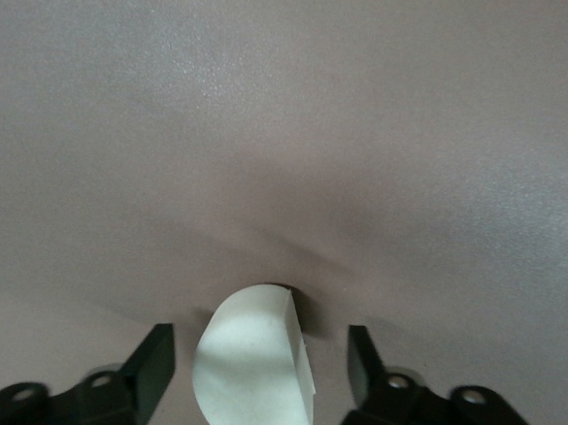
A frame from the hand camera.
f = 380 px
pixel 83,297/the bun located at 247,373 farther from lens ... pixel 83,297
closer to viewer pixel 510,377 vs pixel 123,408 ... pixel 123,408
pixel 226,65 camera distance ... 149 millimetres
pixel 166,291 depth estimate ... 171 millimetres
pixel 428,281 depth from viewpoint ... 161 millimetres
